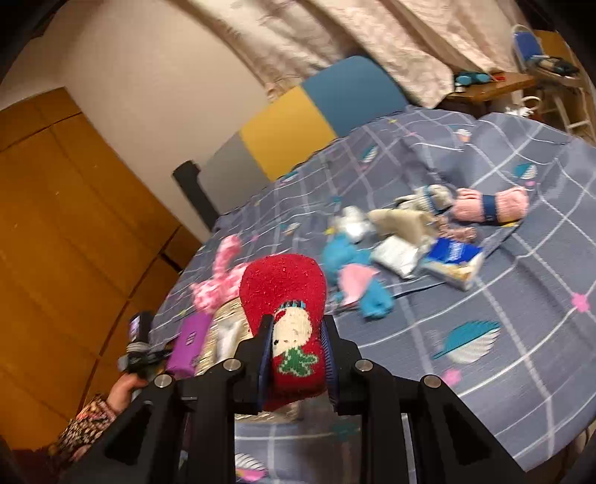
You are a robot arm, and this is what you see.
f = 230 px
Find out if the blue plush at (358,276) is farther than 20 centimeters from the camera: Yep
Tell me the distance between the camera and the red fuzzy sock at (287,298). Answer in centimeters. Somewhere near 11.8 centimeters.
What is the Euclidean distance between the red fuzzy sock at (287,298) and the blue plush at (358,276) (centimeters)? Approximately 21.5 centimeters.
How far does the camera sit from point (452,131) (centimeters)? 41.8 centimeters from the camera.
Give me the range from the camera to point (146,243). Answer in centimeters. That's 125.2 centimeters.
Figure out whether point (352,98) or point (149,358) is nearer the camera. The nearer one is point (149,358).
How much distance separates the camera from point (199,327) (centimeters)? Looks like 31.6 centimeters.
